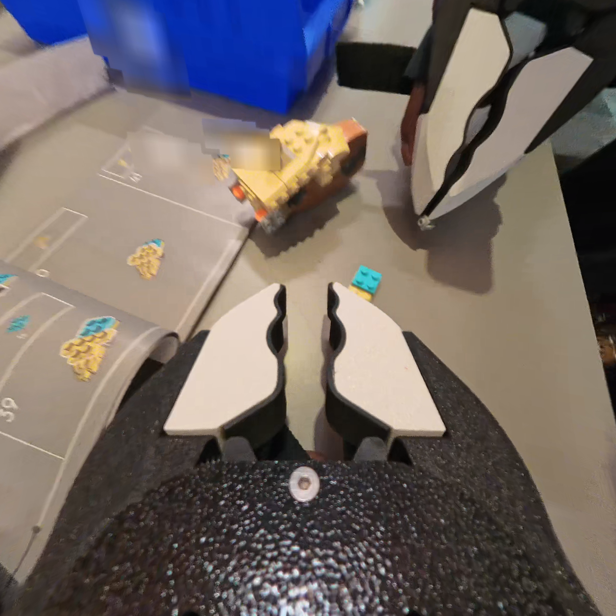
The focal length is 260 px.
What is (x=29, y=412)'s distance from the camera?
0.356 ft

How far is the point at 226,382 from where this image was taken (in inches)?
2.89

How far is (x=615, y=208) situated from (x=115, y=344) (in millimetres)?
327

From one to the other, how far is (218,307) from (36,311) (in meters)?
0.082

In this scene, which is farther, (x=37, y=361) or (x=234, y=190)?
(x=234, y=190)

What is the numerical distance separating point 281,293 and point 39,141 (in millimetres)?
251

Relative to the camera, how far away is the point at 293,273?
179 millimetres

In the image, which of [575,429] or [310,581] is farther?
[575,429]

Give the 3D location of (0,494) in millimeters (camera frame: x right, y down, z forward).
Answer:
(-132, 80, 111)

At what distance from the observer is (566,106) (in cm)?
13.1

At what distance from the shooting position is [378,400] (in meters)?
0.069

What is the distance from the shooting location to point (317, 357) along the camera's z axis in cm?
15.9

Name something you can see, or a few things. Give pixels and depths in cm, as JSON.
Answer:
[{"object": "blue bin", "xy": [233, 50], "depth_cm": 20.3}, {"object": "open instruction booklet", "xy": [133, 213], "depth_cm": 18.2}]

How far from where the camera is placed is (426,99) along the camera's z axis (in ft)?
0.455

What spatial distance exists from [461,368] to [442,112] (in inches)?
5.82

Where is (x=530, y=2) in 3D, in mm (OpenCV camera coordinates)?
(103, -142, 120)

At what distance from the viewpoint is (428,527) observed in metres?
0.044

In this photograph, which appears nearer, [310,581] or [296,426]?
[310,581]
